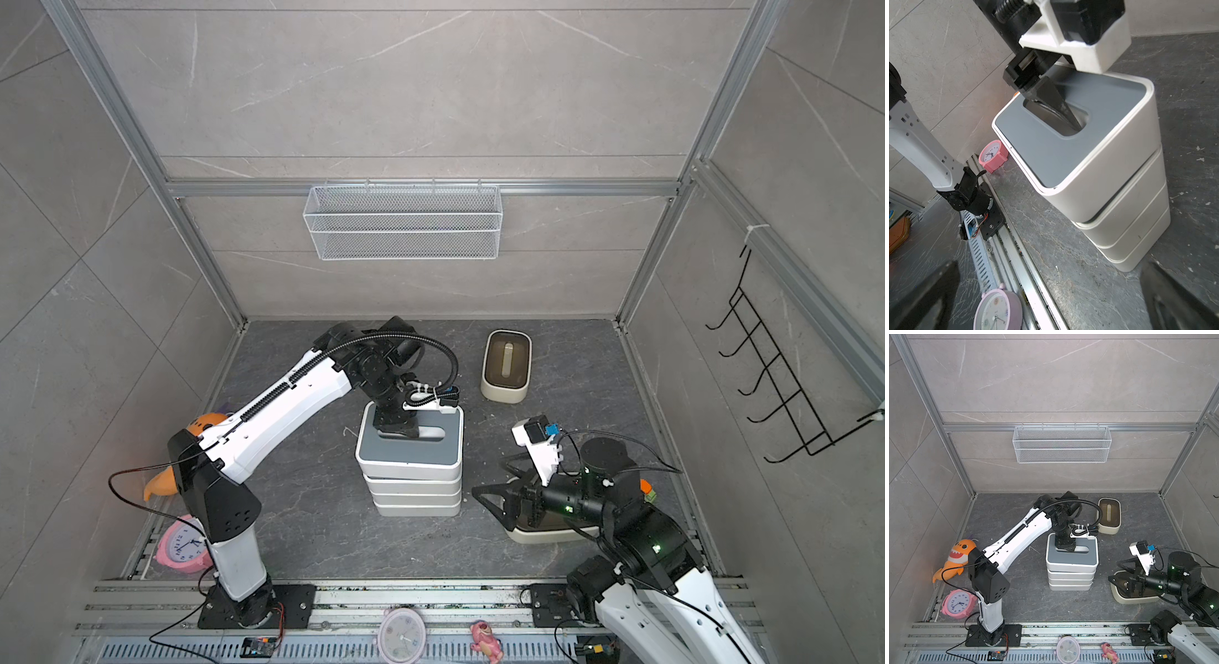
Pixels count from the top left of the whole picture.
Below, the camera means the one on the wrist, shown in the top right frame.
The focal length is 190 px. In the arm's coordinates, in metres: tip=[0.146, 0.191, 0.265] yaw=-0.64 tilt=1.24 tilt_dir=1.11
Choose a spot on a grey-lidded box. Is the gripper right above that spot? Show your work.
Grey-lidded box: at (1049, 151)
Going straight down, the gripper lands at: (1138, 319)
Gap right in the image ≈ -0.013 m
Gap up in the image ≈ 0.098 m
Image right, in the arm's axes = (cos(yaw), sin(yaw)) = (cos(-0.64), sin(-0.64)) = (0.802, -0.597)
Image up, in the arm's axes = (-sin(yaw), cos(yaw)) = (0.597, 0.802)
Move = gap right × image right + gap up × image up = -0.013 × (0.802, -0.597) + 0.098 × (0.597, 0.802) = (0.048, 0.086) m
Goal = tip + move = (0.146, 0.191) + (0.048, 0.086) = (0.194, 0.277) m
Distance to move = √(0.048² + 0.086²) = 0.098 m
Lined up (within 0.02 m)? 0.098 ≥ 0.02, so no
